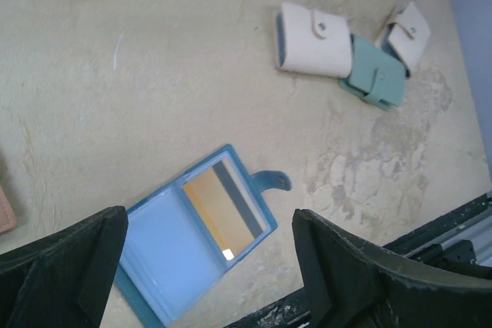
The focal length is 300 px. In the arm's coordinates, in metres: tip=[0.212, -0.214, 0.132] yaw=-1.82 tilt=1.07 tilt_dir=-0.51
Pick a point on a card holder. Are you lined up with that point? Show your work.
Card holder: at (201, 222)
Where the gripper would land if lowered vertically: (155, 214)
Offset right in the picture: about 0.044 m
Offset up in the picture: about -0.005 m
Picture right, in the arm's axes = (cos(yaw), sin(yaw)) = (cos(-1.82), sin(-1.82)) = (-0.247, -0.969)
Picture up, in the arm's axes = (-sin(yaw), cos(yaw)) = (0.969, -0.247)
Move = offset right * picture right + offset up * picture up = 0.044 * (-0.247, -0.969) + (-0.005) * (0.969, -0.247) = (-0.016, -0.041) m
Target = tip + move = (0.212, -0.214) + (-0.016, -0.041) = (0.196, -0.255) m
Distance to move = sqrt((-0.016)^2 + (-0.041)^2) = 0.044 m
Lined up (within 0.02 m)? 0.044 >= 0.02, so no
